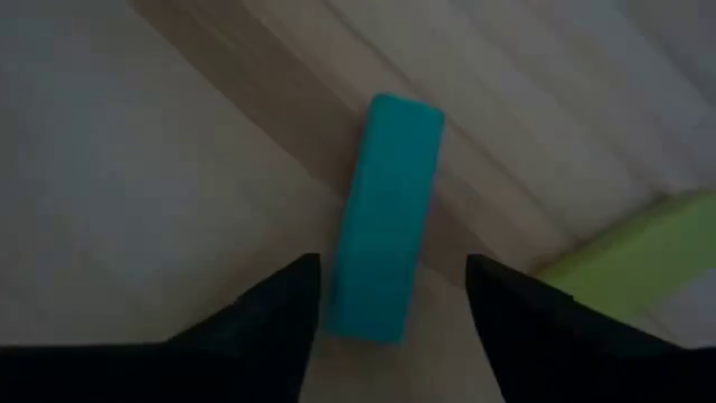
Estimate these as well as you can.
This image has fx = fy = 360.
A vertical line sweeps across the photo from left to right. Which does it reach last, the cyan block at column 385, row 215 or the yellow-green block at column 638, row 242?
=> The yellow-green block.
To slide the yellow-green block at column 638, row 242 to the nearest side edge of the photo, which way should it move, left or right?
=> Right.
